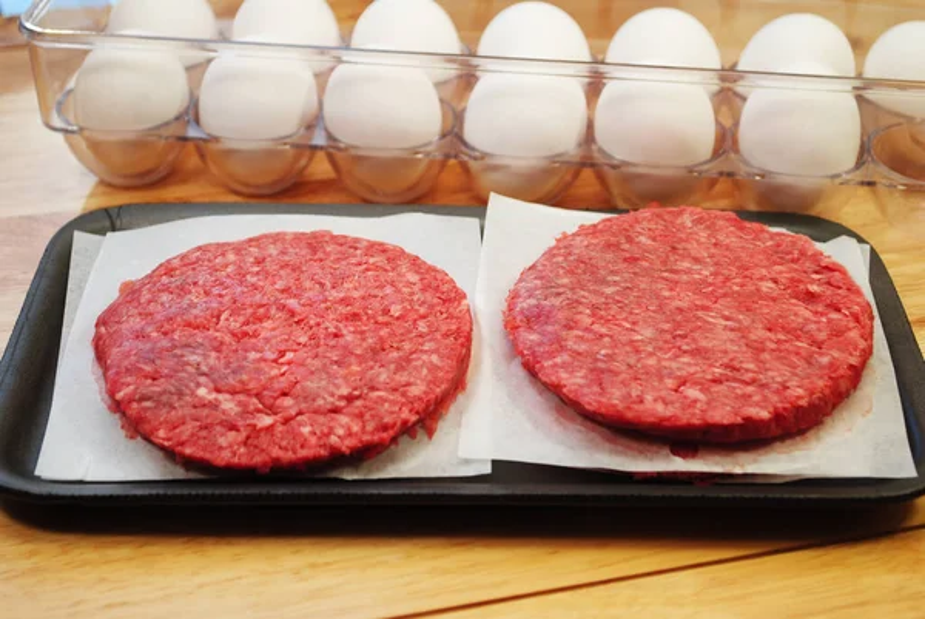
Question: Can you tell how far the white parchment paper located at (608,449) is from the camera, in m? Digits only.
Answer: 0.411

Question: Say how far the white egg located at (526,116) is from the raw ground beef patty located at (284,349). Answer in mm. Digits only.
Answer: 133

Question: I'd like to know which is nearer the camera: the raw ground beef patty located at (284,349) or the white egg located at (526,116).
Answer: raw ground beef patty

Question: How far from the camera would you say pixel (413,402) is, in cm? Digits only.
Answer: 41.1

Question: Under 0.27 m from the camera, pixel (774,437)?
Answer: no

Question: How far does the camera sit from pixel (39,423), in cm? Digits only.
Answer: 42.4

